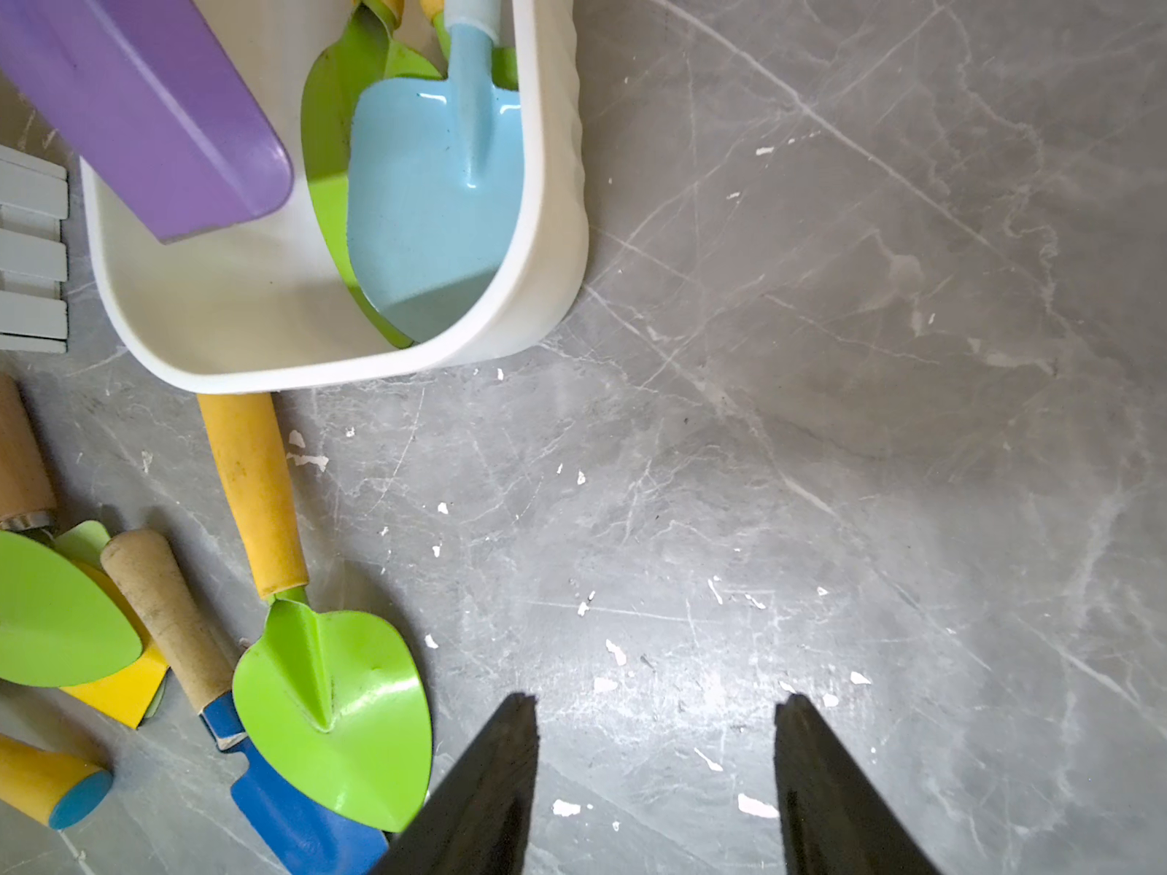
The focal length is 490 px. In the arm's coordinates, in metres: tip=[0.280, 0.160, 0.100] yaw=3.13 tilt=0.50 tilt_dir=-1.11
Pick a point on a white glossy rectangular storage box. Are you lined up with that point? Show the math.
White glossy rectangular storage box: at (231, 308)
Where the gripper would land: (709, 577)
Gap right in the picture ≈ -0.180 m
Gap up in the picture ≈ 0.095 m
Picture right, in the arm's axes = (cos(yaw), sin(yaw)) = (cos(3.13), sin(3.13)) = (-1.000, 0.012)
Picture up, in the arm's axes = (-sin(yaw), cos(yaw)) = (-0.012, -1.000)
Move = gap right × picture right + gap up × picture up = -0.180 × (-1.000, 0.012) + 0.095 × (-0.012, -1.000) = (0.179, -0.097) m
Target = tip + move = (0.280, 0.160) + (0.179, -0.097) = (0.459, 0.063) m
Length of the move = √(0.179² + (-0.097)²) = 0.204 m
Lined up (within 0.02 m)? 0.204 ≥ 0.02, so no
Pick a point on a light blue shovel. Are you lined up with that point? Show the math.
Light blue shovel: at (435, 135)
Where the gripper would land: (709, 577)
Gap right in the picture ≈ -0.097 m
Gap up in the picture ≈ 0.151 m
Picture right, in the arm's axes = (cos(yaw), sin(yaw)) = (cos(3.13), sin(3.13)) = (-1.000, 0.012)
Picture up, in the arm's axes = (-sin(yaw), cos(yaw)) = (-0.012, -1.000)
Move = gap right × picture right + gap up × picture up = -0.097 × (-1.000, 0.012) + 0.151 × (-0.012, -1.000) = (0.095, -0.152) m
Target = tip + move = (0.280, 0.160) + (0.095, -0.152) = (0.375, 0.008) m
Length of the move = √(0.095² + (-0.152)²) = 0.179 m
Lined up (within 0.02 m)? 0.179 ≥ 0.02, so no
